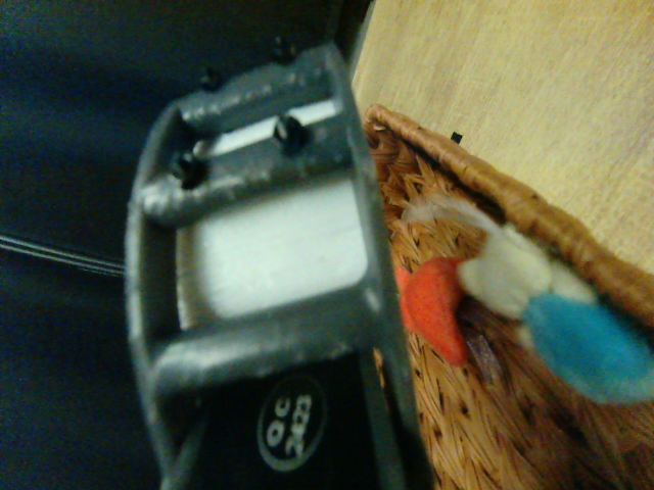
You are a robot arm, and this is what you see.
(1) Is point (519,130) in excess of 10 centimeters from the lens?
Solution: yes
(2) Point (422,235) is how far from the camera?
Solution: 25.5 centimeters
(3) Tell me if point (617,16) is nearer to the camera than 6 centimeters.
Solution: no
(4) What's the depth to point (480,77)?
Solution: 24.6 centimeters
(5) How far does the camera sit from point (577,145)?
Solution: 15.6 centimeters
